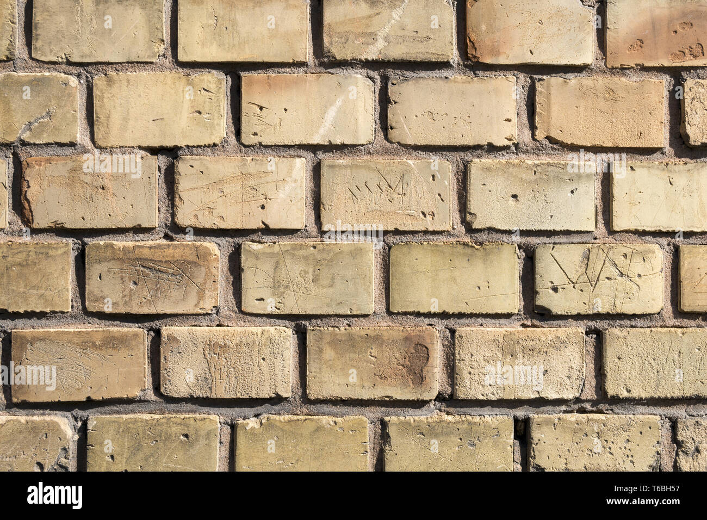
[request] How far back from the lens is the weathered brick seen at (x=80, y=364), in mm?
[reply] 562 millimetres
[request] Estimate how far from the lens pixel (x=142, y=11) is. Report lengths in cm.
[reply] 56.1 centimetres
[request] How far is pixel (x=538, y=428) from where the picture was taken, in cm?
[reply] 56.7 centimetres
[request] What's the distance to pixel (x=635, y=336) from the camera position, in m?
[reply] 0.568 metres
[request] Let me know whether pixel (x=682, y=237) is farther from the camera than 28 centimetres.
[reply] yes
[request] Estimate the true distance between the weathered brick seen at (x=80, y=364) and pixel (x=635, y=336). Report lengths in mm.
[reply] 510 millimetres
